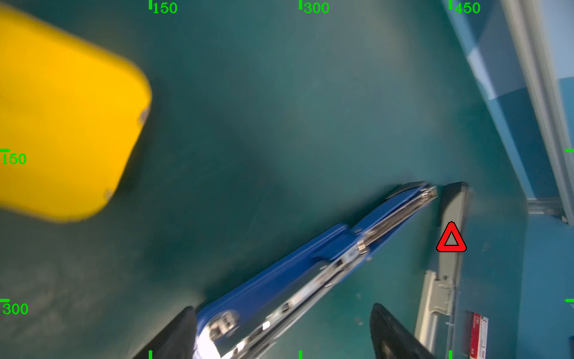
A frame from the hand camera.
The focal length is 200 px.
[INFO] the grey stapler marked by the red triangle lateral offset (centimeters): 23.5 to the right
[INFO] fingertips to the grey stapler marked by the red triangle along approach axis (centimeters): 16.0
